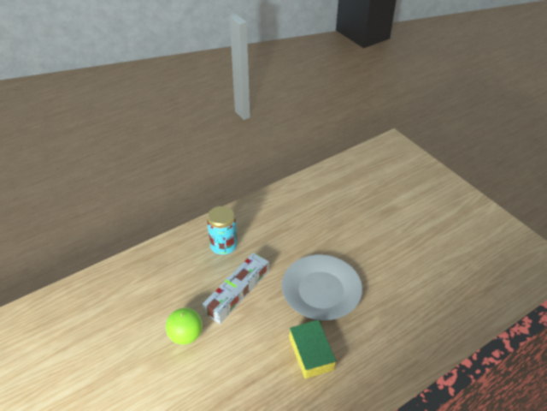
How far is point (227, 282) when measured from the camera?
118.4 cm

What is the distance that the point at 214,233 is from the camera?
1232 millimetres

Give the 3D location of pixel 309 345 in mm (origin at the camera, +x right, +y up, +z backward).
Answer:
(71, -275, -1075)

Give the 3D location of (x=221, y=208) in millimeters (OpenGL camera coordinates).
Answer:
(-118, -7, -1247)

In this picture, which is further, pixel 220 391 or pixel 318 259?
pixel 318 259

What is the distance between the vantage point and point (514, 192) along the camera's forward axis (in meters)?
2.530

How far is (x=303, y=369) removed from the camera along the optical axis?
105.4cm

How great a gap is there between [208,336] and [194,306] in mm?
85

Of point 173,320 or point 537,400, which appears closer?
point 537,400

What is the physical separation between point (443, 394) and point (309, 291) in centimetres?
71.1

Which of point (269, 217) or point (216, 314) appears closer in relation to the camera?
point (216, 314)

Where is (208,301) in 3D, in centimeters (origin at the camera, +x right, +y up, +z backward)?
(-13.7, -20.2, -114.8)

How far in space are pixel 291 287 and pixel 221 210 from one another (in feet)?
0.766

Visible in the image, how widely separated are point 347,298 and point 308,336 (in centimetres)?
14.8

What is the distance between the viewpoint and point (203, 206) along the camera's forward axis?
246.0 cm

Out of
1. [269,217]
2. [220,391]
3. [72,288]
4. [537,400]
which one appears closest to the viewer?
[537,400]

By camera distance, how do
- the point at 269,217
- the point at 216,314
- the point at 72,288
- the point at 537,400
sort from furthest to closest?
the point at 269,217 > the point at 72,288 > the point at 216,314 > the point at 537,400

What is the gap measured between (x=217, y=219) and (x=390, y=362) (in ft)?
1.555

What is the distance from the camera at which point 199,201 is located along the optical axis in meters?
2.483

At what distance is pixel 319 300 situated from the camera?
119.2 centimetres

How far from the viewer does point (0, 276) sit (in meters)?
2.179

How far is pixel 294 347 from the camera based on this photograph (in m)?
1.097

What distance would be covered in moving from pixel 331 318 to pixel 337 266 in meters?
0.143
